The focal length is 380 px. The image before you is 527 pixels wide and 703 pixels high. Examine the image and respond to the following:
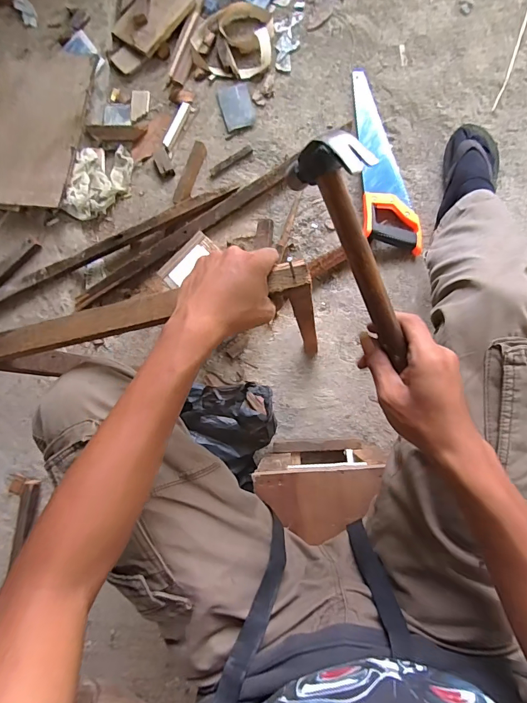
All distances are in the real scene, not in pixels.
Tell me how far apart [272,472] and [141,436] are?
11.23 inches

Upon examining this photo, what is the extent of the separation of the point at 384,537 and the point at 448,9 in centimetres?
107.8

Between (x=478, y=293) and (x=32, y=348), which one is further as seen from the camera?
(x=32, y=348)

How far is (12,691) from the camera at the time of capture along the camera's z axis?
224 millimetres

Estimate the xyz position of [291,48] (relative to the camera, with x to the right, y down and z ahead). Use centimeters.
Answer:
(6.7, -69.5, 86.1)

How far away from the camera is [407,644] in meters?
0.346

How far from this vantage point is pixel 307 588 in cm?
42.3

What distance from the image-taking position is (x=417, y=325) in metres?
0.322

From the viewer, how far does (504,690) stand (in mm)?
331

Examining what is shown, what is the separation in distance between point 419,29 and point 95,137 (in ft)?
2.535

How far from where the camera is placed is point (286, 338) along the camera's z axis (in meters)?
0.797

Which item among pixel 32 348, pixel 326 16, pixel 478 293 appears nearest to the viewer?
pixel 478 293

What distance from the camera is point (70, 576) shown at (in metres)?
0.279

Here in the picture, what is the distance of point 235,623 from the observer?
400mm

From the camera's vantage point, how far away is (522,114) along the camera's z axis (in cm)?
77.3

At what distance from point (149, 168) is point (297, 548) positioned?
0.844 m

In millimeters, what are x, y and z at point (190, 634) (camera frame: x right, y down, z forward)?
(-73, 286, 386)

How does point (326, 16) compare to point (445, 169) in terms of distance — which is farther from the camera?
point (326, 16)

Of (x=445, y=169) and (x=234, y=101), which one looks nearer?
(x=445, y=169)

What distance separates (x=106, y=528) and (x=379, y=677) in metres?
0.252

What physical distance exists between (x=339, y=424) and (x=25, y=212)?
836mm

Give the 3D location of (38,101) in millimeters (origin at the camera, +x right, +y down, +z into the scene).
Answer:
(-502, -558, 862)

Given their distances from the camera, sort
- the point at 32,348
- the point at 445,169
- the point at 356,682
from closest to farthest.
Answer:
the point at 356,682 < the point at 32,348 < the point at 445,169
